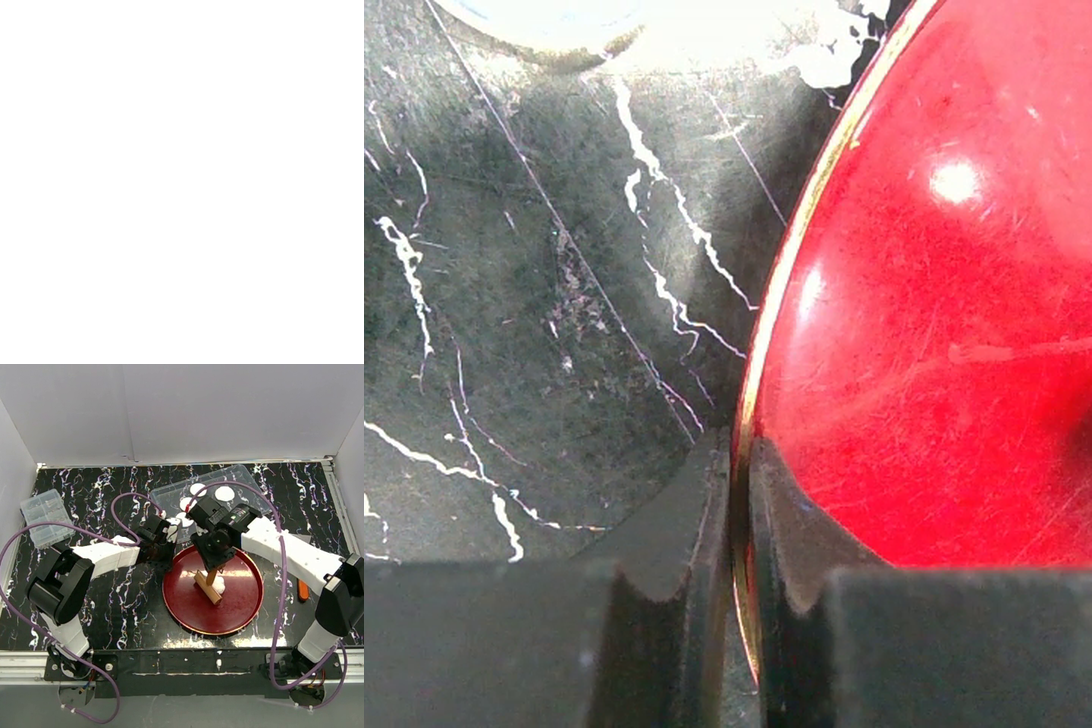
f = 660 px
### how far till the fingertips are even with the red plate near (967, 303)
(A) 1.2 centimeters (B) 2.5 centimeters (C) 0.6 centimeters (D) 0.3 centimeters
B

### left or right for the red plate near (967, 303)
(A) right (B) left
A

